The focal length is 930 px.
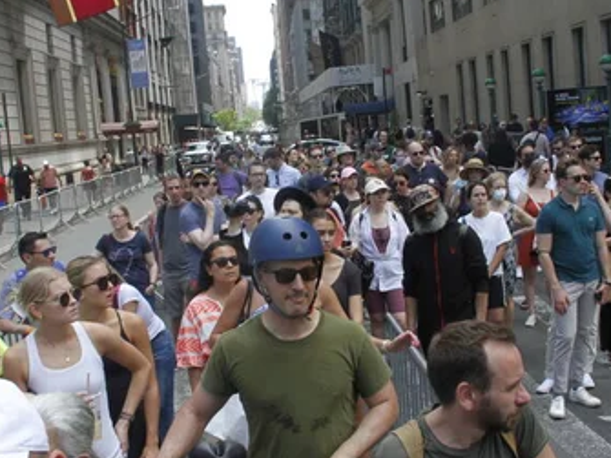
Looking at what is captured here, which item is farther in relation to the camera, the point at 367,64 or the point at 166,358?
the point at 367,64

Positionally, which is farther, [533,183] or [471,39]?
[471,39]

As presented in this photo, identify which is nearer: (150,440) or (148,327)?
(150,440)

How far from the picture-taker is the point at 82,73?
47.7m

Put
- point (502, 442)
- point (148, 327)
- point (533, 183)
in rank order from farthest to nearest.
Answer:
point (533, 183)
point (148, 327)
point (502, 442)

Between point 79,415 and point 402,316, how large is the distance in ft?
17.3

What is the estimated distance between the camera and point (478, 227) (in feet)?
27.3

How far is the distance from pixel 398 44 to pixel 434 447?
59.2 meters

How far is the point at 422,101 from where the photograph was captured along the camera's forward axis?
173 ft

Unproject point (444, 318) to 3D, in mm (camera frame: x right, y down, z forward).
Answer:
(1006, 649, 6732)

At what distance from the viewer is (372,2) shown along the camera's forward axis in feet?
217

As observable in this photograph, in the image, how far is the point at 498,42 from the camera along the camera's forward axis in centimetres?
3758

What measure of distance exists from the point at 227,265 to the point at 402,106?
186 feet

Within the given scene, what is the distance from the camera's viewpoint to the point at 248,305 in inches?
208

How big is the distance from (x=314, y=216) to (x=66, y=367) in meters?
2.77

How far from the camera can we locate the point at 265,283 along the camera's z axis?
11.6ft

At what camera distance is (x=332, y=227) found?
21.6 ft

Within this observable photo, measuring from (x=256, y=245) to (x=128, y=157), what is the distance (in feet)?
187

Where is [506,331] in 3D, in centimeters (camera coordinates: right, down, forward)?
(65, 33, 302)

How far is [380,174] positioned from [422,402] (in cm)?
753

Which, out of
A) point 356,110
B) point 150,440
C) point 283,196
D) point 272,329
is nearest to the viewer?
point 272,329

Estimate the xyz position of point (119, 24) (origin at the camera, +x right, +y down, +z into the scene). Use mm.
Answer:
(-11838, -13001, 59351)

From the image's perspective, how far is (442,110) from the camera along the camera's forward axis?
49149 mm
